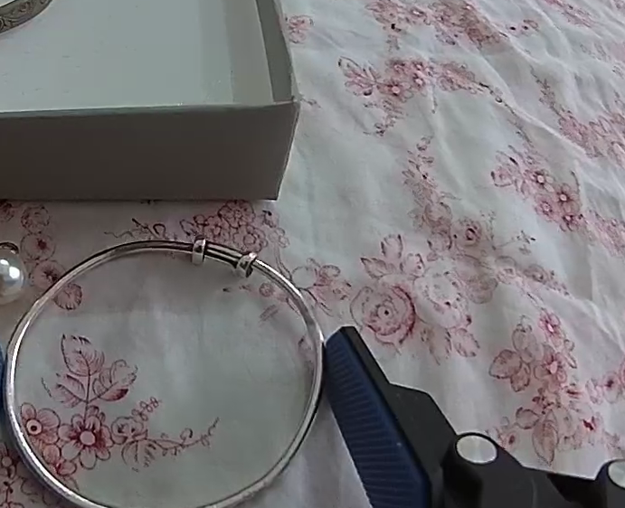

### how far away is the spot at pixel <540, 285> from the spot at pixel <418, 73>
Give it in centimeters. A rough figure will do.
9 centimeters

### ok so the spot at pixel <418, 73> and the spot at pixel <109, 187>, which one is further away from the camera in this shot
the spot at pixel <418, 73>

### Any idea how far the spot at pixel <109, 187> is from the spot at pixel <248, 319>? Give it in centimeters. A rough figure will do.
5 centimeters

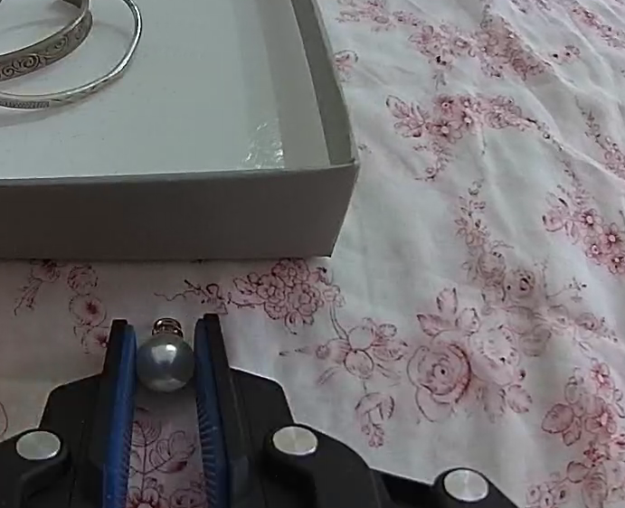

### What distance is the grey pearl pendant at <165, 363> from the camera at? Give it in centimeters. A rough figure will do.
12 centimeters

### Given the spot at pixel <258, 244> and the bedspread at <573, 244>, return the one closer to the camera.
the spot at pixel <258, 244>

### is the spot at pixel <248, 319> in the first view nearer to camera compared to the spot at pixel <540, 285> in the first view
yes

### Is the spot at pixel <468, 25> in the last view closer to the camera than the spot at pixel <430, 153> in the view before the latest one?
no

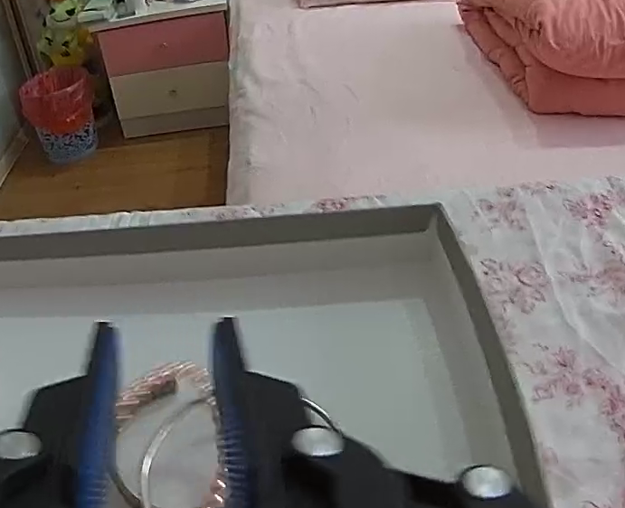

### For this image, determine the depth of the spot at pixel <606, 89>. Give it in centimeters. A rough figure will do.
95 centimeters

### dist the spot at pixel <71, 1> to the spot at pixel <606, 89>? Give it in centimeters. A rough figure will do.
173 centimeters

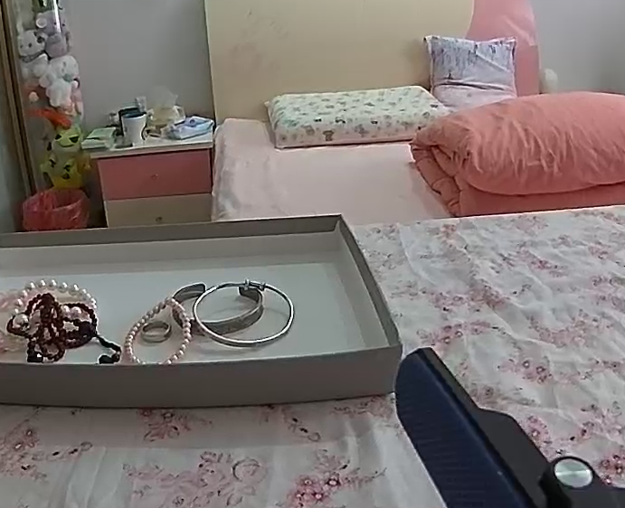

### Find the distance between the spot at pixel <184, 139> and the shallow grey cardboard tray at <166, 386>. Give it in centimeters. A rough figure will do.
187 centimeters

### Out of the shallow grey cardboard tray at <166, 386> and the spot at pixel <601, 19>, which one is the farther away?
the spot at pixel <601, 19>

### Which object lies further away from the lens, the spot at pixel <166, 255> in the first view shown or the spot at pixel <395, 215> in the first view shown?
the spot at pixel <395, 215> in the first view shown

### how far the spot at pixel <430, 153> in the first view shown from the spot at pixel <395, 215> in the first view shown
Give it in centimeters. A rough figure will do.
3 centimeters

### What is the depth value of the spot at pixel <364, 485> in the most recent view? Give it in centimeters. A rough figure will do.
26 centimeters

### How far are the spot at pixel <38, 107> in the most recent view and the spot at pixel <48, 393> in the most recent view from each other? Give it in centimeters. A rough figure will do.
208 centimeters

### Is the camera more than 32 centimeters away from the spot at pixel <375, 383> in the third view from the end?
no

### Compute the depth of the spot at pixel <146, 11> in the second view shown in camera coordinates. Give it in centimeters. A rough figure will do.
20 centimeters

